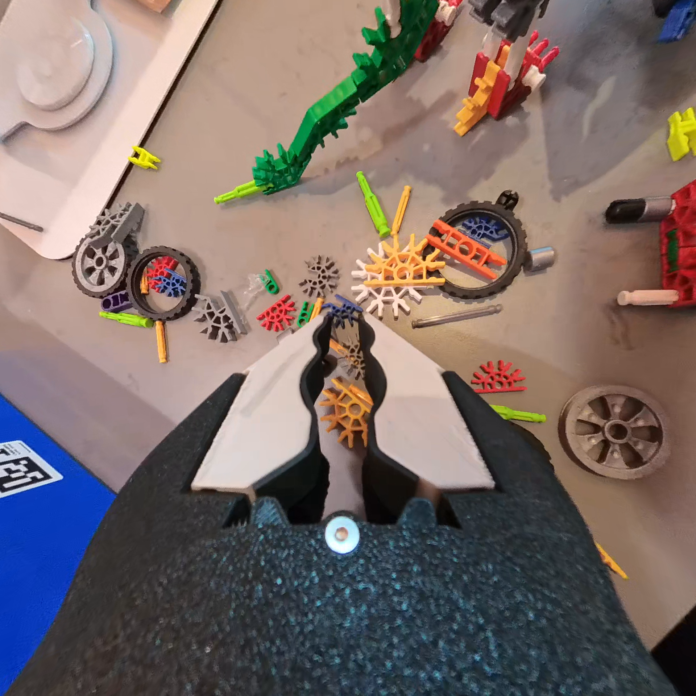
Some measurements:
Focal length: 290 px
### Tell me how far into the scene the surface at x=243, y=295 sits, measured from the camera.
169 millimetres

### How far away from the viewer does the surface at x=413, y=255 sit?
137 millimetres

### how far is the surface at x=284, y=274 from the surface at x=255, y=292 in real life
20 millimetres

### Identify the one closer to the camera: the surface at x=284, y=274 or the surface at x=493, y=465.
the surface at x=493, y=465

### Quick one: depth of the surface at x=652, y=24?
131 millimetres

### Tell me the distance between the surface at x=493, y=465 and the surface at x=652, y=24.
211 millimetres

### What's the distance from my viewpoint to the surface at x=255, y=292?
164 millimetres

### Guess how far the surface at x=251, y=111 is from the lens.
174 millimetres

